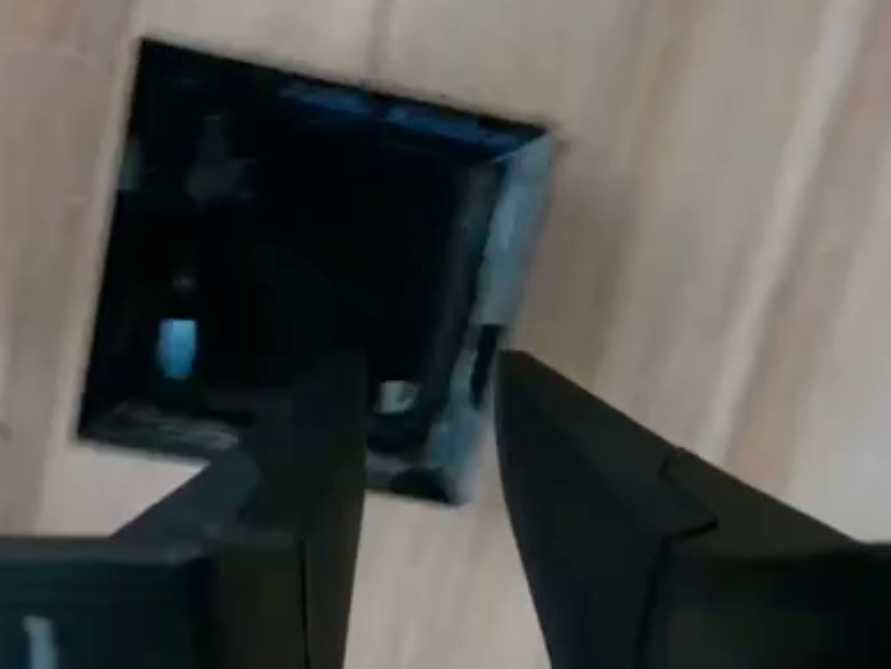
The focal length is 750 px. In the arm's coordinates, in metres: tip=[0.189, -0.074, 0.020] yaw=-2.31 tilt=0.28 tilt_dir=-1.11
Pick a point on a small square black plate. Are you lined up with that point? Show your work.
Small square black plate: pixel (298, 277)
Spot straight below the gripper: (421, 364)
Offset right in the picture ≈ -0.021 m
Offset up in the picture ≈ 0.015 m
Picture right, in the arm's axes = (cos(yaw), sin(yaw)) = (cos(-2.31), sin(-2.31)) = (-0.674, -0.739)
Picture up, in the arm's axes = (-sin(yaw), cos(yaw)) = (0.739, -0.674)
Move = offset right · picture right + offset up · picture up = -0.021 · (-0.674, -0.739) + 0.015 · (0.739, -0.674) = (0.025, 0.005) m
Goal = tip + move = (0.189, -0.074) + (0.025, 0.005) = (0.214, -0.069) m
Distance to move = √(0.025² + 0.005²) = 0.025 m
Lined up (within 0.02 m)? 0.025 ≥ 0.02, so no
